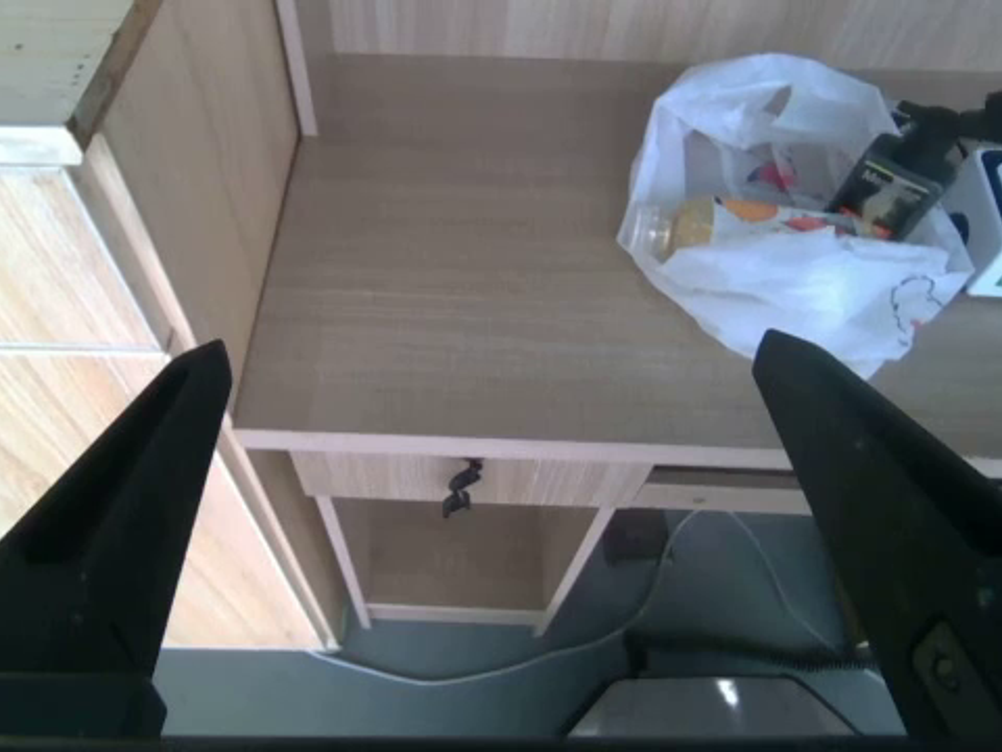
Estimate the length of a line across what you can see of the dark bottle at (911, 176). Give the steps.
Physical span: about 6.0 cm
Endpoints: (871, 146), (940, 198)
Span in the image = sqrt((940 - 871)^2 + (198 - 146)^2) = 86 px
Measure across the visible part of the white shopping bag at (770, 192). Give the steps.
Physical span: about 26.7 cm
Endpoints: (660, 96), (922, 323)
Span in the image = sqrt((922 - 660)^2 + (323 - 96)^2) = 347 px
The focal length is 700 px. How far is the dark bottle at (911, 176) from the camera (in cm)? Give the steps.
Depth = focal length * physical span / span in the image = 700 * 6.0 / 86 = 48.8 cm
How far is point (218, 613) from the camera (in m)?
0.869
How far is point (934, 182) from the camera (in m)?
0.497
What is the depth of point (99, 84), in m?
0.296
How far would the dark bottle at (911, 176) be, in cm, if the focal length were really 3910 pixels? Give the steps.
Depth = focal length * physical span / span in the image = 3910 * 6.0 / 86 = 272.8 cm
